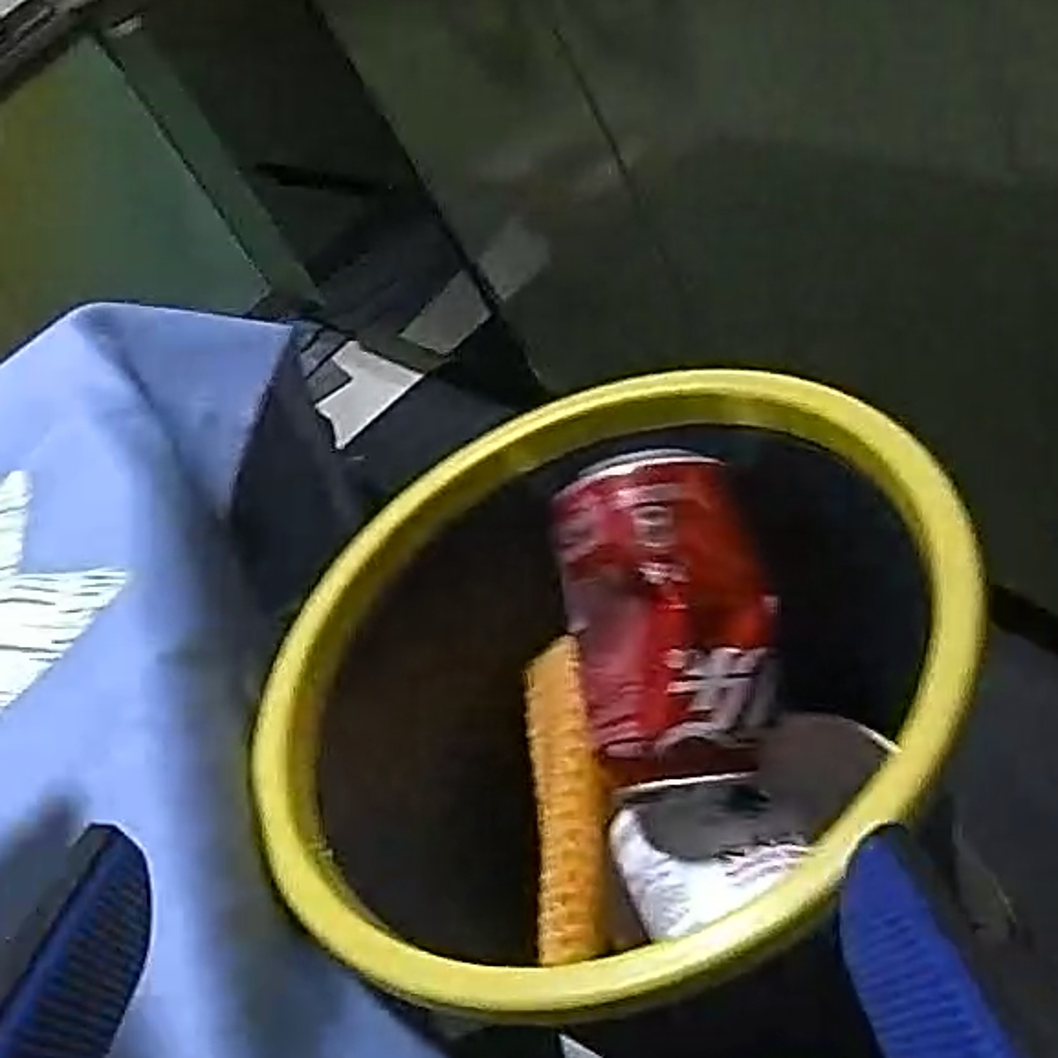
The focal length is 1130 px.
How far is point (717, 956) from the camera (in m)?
0.250
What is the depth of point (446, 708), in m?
0.431
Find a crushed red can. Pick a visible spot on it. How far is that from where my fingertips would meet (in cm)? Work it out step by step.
Where the fingertips would meet: pixel (502, 868), depth: about 12.9 cm
Crushed red can: pixel (673, 615), depth: about 36.0 cm
Ahead = object depth - fingertip depth = 36.0 - 12.9 = 23.1 cm
Right of the fingertips: about 5.7 cm
Down from the fingertips: about -1.8 cm
Distance = sqrt(ahead^2 + right^2 + down^2) = sqrt(23.1^2 + 5.7^2 + (-1.8)^2) = 23.9 cm
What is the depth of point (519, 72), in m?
0.944
